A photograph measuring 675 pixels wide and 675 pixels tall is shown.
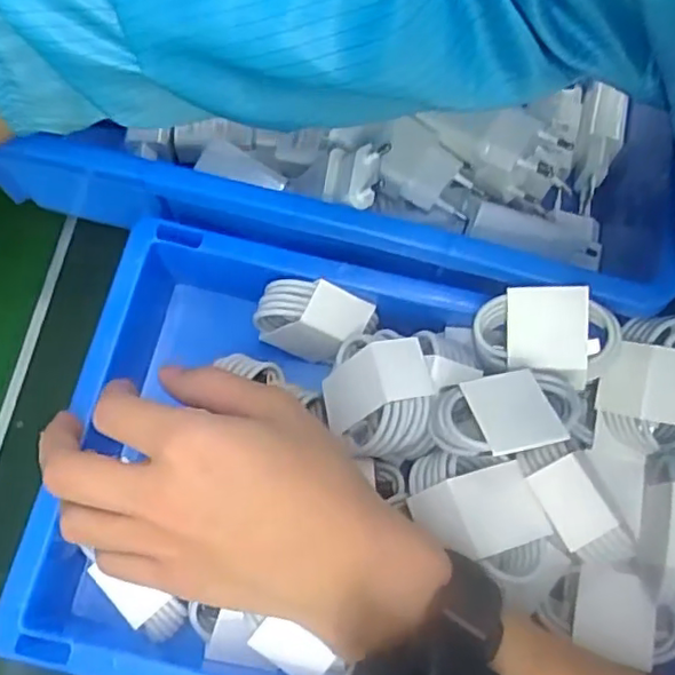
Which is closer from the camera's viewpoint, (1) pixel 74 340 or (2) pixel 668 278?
(2) pixel 668 278

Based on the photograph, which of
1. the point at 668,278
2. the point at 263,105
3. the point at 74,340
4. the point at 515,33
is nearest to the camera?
the point at 515,33

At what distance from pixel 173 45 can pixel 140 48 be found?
0.047 ft

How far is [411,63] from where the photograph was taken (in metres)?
0.238

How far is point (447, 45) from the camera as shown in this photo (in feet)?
0.782

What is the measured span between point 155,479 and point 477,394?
0.453ft

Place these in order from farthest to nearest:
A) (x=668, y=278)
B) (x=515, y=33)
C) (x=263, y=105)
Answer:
(x=668, y=278), (x=263, y=105), (x=515, y=33)

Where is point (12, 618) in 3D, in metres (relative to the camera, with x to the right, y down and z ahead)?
(-0.138, 0.119, 0.296)

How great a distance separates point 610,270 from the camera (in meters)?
0.414

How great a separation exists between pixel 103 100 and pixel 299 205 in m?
0.095

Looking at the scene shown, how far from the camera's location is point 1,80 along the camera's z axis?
27.3 cm

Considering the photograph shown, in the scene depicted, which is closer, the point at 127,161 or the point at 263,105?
the point at 263,105

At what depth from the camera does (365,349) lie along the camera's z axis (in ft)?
1.116

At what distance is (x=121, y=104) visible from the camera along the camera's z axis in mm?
285

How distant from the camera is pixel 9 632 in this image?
0.294 meters

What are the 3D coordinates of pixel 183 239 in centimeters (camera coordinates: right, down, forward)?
(-7.8, -5.0, 35.5)

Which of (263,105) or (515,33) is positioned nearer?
(515,33)

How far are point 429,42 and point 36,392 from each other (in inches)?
11.42

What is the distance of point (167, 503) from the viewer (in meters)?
0.252

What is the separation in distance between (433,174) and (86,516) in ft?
0.753

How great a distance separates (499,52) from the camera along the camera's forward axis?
0.814ft

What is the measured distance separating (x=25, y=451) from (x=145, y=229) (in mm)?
143

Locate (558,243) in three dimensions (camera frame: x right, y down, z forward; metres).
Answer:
(0.118, -0.050, 0.371)
